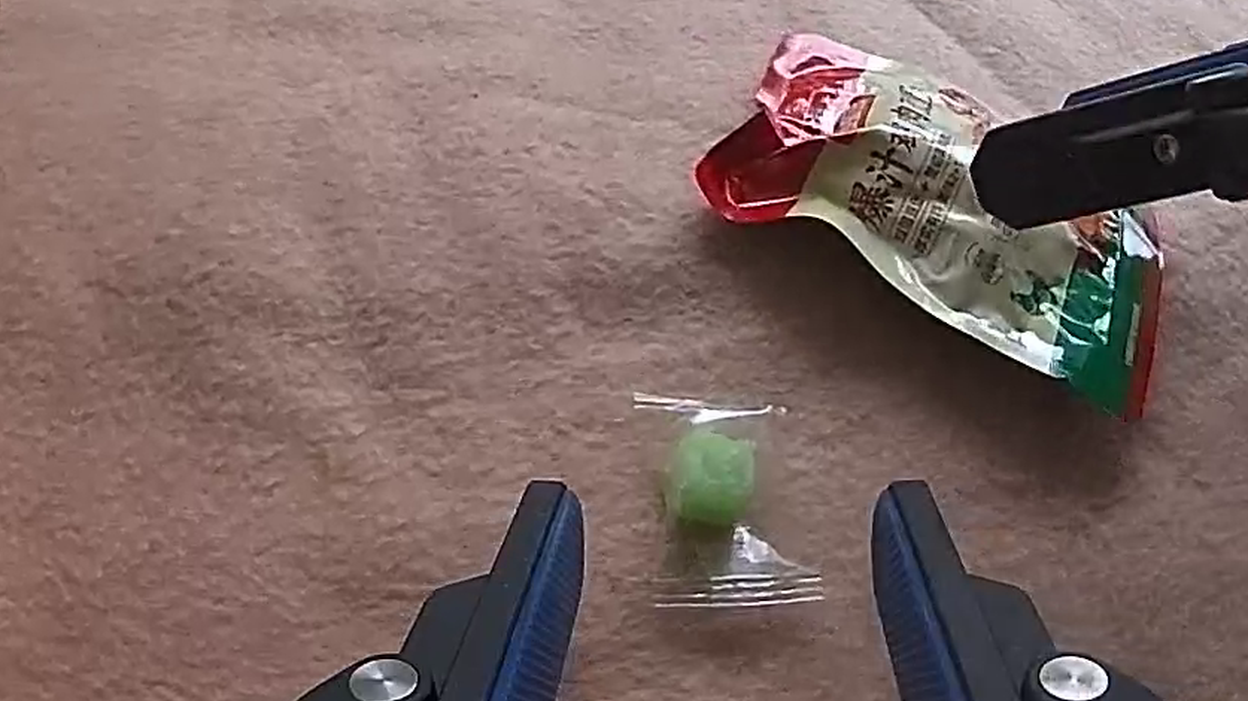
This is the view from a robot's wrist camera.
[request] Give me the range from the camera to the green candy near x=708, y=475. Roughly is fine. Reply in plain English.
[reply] Seen from the camera, the green candy near x=708, y=475 lies at a depth of 14 cm.
